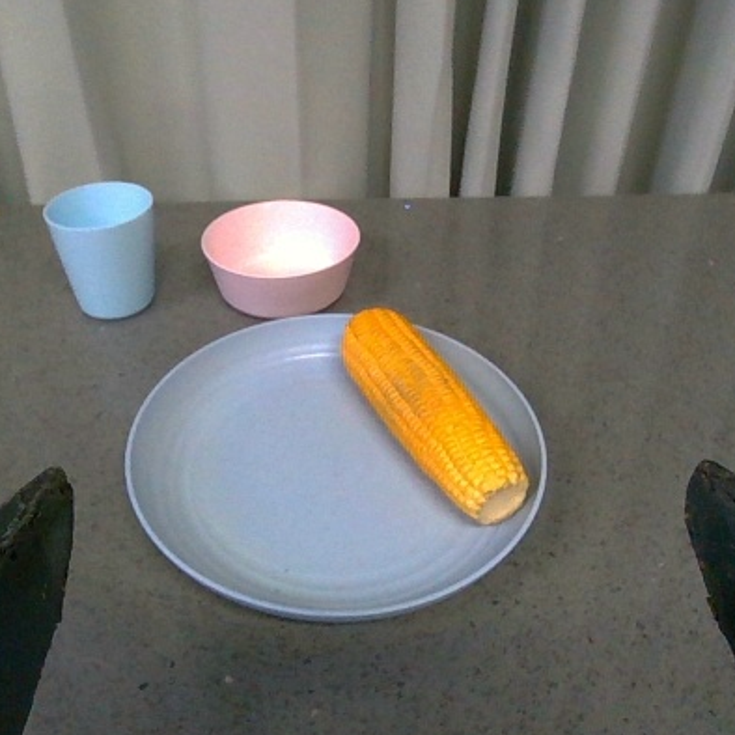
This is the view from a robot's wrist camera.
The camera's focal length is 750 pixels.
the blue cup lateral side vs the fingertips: Left.
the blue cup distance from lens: 512 mm.
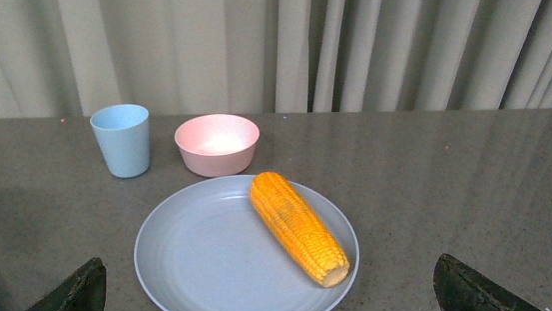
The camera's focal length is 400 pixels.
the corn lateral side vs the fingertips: Right.
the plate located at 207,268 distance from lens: 406 mm.
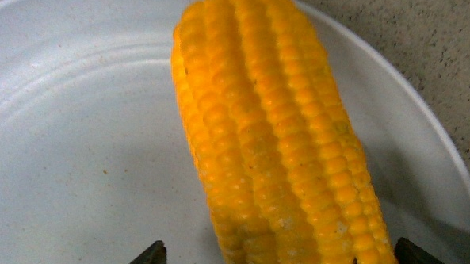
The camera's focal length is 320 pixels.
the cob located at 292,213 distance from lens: 76 mm.
